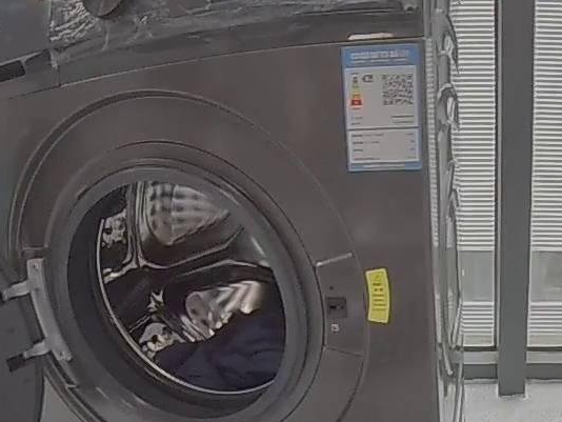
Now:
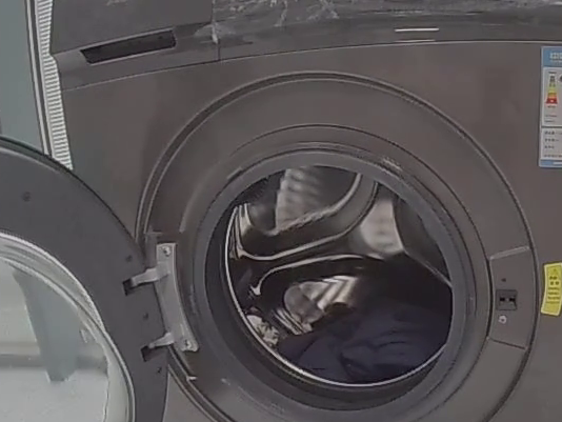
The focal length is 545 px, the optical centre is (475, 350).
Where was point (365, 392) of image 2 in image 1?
[228, 399]
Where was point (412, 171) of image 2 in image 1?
[233, 180]
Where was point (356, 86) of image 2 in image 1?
[176, 102]
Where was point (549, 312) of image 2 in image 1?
[377, 319]
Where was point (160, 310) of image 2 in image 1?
[34, 322]
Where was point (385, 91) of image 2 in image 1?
[201, 104]
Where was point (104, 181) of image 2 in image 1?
out of view
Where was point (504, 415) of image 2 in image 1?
out of view
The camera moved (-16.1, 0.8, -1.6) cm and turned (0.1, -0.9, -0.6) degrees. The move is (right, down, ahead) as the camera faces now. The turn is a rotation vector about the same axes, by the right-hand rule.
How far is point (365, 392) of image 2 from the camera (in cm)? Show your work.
Match in image 1: (228, 399)
Lens distortion: too large to triangulate
Depth ≈ 67.3 cm
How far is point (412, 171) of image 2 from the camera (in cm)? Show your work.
Match in image 1: (233, 180)
Lens distortion: too large to triangulate
Depth ≈ 50.5 cm
